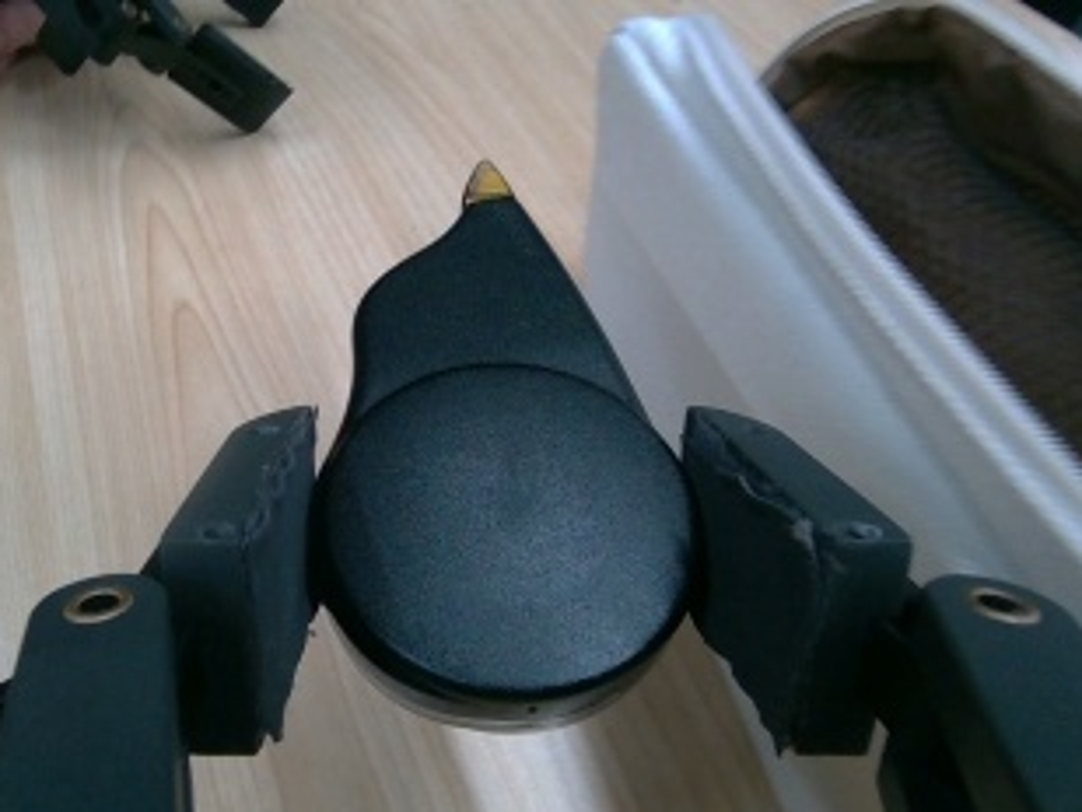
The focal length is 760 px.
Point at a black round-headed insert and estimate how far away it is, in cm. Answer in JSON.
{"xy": [505, 502], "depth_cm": 8.3}
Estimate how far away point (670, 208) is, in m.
0.15
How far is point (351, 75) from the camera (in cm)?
32.5
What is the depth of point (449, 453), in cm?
8.7
